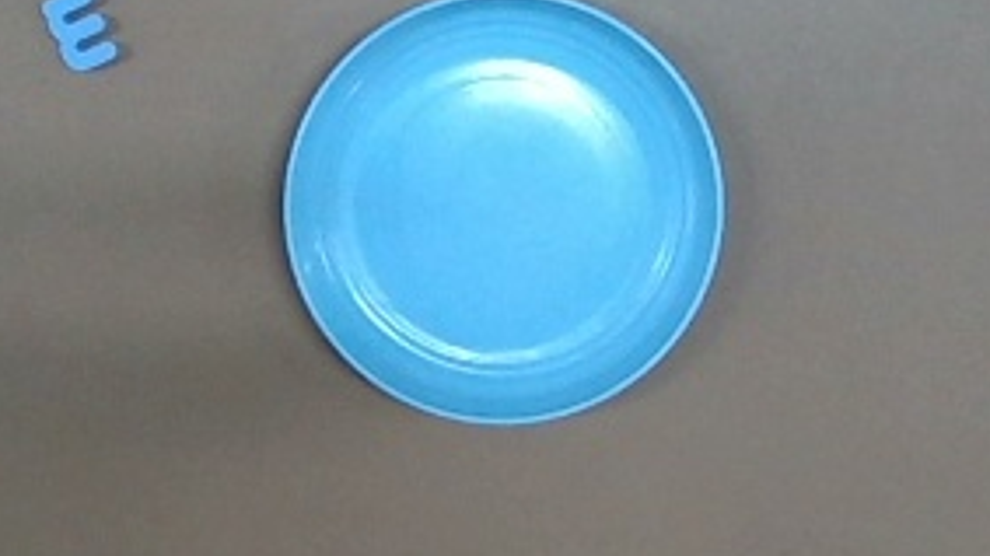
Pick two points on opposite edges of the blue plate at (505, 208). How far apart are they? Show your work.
Physical size: about 19.7 cm
Edge pixels: (285, 206), (722, 206)
Size in pixels = 722 - 285 = 437 px
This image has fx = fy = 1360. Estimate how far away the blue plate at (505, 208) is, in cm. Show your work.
Depth = focal length * physical size / size in pixels = 1360 * 19.7 / 437 = 61.3 cm
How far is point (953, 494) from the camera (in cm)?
64.5
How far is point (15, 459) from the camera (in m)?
0.64
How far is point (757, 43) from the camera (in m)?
0.63
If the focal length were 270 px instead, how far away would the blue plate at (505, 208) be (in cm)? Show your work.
Depth = focal length * physical size / size in pixels = 270 * 19.7 / 437 = 12.2 cm
